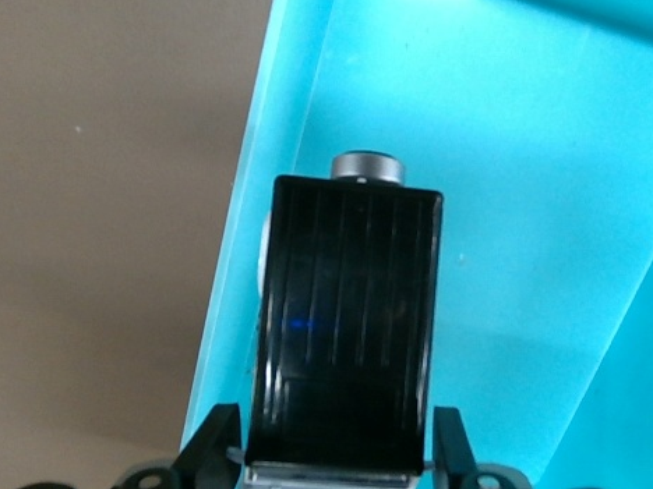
For the spot at <258, 375> and the spot at <239, 112>, whose distance to the camera is larger?
(1) the spot at <258, 375>
(2) the spot at <239, 112>

2

Estimate the distance between the camera and the spot at <189, 142>.
(1) 77 millimetres
(2) 306 millimetres
(3) 154 millimetres

2

dist the spot at <239, 112> to the spot at <491, 36>?
(1) 68 millimetres
(2) 139 millimetres

2

